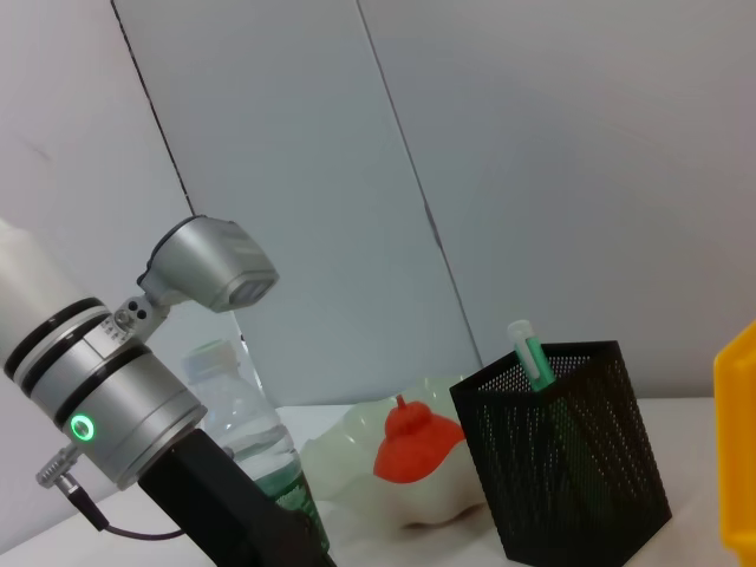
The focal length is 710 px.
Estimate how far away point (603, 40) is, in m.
0.55
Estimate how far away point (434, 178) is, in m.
0.71
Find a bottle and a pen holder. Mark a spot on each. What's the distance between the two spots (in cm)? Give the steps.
Bottle: pixel (242, 422), depth ≈ 43.6 cm
Pen holder: pixel (562, 457), depth ≈ 36.5 cm
Difference in the image plane ≈ 17.7 cm
Depth difference = 43.6 - 36.5 = 7.1 cm
Total distance = sqrt(difference in the image plane^2 + depth difference^2) = sqrt(17.7^2 + 7.1^2) = 19.1 cm
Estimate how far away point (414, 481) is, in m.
0.48
